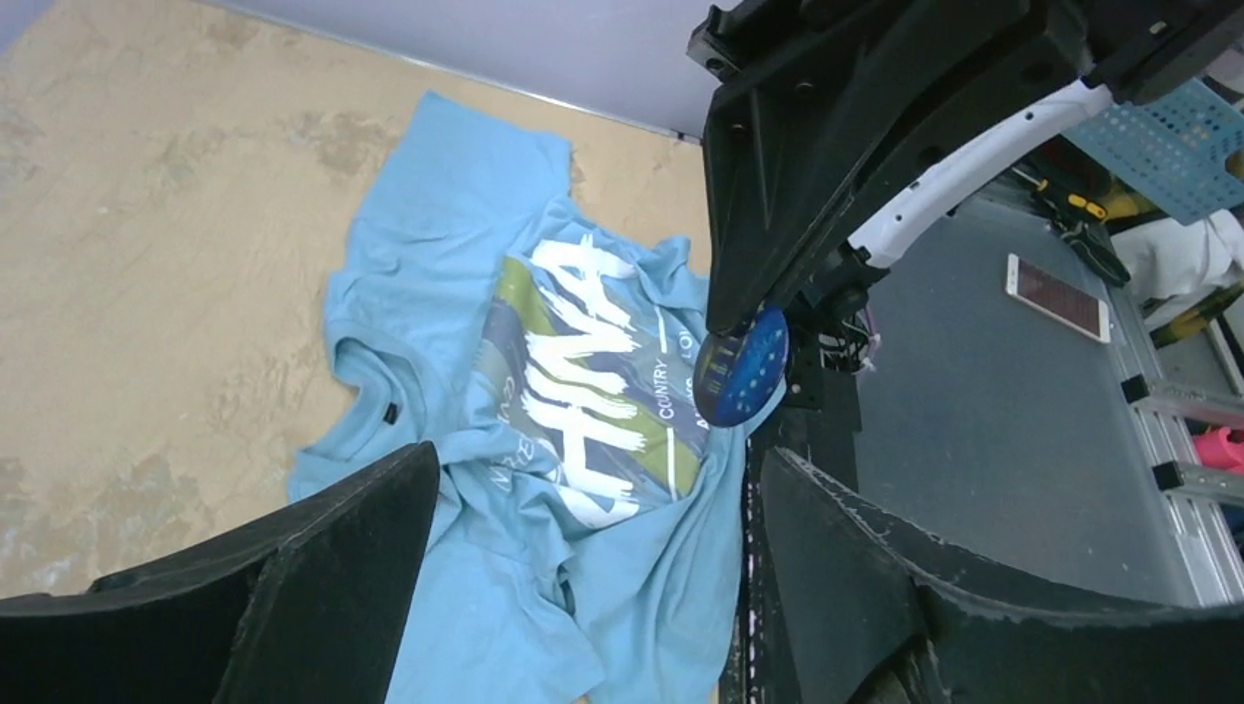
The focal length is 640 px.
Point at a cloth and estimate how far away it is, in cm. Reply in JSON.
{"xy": [515, 323], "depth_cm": 55.0}
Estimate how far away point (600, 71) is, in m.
0.759
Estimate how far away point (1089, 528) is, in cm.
65.5
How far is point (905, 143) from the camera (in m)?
0.185
